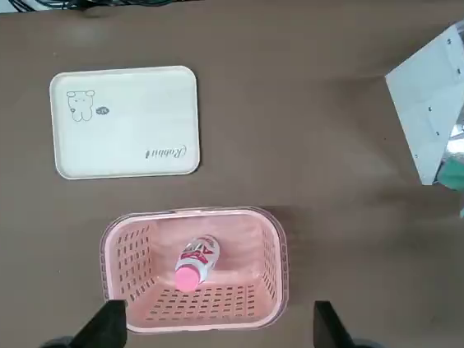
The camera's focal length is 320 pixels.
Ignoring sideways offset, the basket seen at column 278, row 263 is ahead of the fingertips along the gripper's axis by 0.335m.
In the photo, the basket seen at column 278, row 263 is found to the right of the gripper.
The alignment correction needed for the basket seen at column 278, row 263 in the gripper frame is 0.064m to the right and 0.088m down.
